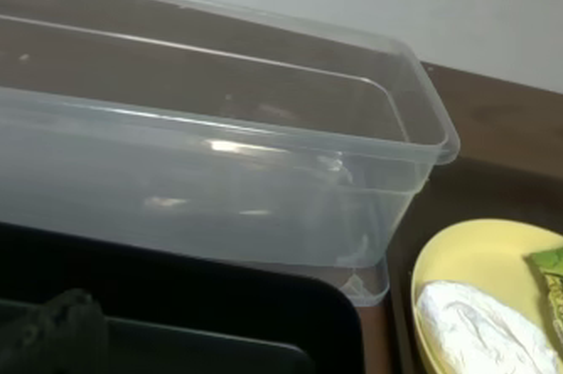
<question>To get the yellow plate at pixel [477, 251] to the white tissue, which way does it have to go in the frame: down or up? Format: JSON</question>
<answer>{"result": "down"}</answer>
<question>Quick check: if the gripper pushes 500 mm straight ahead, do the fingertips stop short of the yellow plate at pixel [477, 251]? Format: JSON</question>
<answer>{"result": false}</answer>
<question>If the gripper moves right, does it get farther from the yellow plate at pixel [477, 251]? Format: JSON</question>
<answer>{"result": false}</answer>
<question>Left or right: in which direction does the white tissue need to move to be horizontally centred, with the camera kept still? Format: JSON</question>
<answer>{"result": "left"}</answer>
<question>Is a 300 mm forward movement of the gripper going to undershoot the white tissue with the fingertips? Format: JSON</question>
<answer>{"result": false}</answer>
